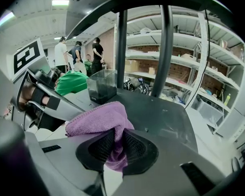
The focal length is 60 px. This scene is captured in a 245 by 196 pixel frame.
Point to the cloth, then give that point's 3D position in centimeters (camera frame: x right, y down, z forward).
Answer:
[99, 117], at (-3.7, 3.1, 9.3)

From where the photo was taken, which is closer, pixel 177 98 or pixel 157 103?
pixel 157 103

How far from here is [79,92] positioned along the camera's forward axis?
273 mm

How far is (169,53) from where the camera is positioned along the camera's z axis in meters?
0.173

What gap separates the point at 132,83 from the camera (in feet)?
4.738

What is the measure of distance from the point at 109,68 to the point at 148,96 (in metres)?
2.952

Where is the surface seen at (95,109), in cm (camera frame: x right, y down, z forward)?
(-4.4, 1.9, 9.7)

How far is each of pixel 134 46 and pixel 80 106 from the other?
2275mm

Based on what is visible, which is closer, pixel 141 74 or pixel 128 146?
pixel 128 146

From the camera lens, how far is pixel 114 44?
1.372 meters

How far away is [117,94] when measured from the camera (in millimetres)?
271

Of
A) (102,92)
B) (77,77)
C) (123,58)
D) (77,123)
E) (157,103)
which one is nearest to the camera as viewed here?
(77,123)

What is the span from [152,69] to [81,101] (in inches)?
56.78

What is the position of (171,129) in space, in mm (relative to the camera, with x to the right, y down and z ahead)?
(131, 83, 132)

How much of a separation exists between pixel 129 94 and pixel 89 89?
17.0 cm

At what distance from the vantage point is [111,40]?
2.091 m

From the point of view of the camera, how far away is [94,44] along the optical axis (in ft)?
4.676

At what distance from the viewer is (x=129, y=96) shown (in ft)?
0.872
